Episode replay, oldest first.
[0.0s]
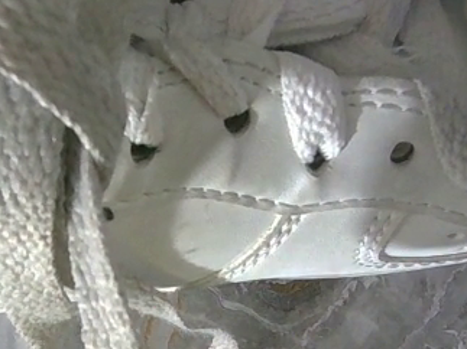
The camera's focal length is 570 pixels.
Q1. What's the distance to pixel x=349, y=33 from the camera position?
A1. about 0.084 m

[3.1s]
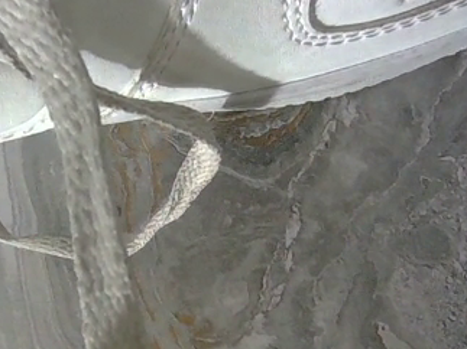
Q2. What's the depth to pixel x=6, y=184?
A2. about 0.150 m

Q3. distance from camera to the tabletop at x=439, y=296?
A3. about 0.151 m

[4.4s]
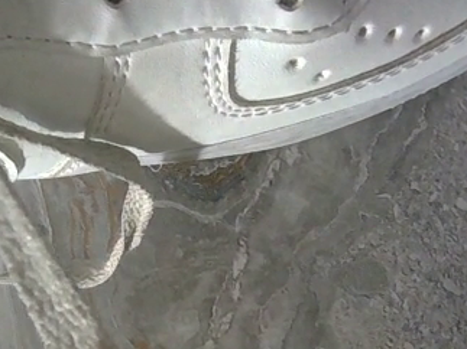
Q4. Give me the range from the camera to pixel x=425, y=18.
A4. about 0.108 m

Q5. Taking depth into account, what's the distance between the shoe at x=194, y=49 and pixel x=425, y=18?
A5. about 0.043 m

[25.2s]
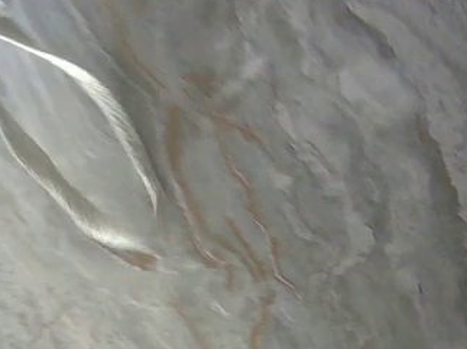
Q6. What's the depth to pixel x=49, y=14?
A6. about 0.193 m

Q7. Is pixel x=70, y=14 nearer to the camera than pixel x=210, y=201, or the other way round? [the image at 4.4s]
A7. pixel x=70, y=14

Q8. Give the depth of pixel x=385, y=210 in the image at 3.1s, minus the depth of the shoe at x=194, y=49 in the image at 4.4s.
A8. 0.054 m

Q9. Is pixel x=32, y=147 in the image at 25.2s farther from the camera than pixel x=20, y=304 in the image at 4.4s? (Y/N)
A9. Y

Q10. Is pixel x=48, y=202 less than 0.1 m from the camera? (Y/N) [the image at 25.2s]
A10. N

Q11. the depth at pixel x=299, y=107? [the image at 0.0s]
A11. about 0.078 m

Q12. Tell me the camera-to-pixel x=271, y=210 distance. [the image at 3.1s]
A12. about 0.151 m

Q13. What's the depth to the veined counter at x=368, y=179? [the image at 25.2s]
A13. about 0.173 m

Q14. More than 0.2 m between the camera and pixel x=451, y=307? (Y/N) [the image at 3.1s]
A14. N

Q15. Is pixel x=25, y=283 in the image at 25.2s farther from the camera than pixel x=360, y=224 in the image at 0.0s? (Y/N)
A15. Y

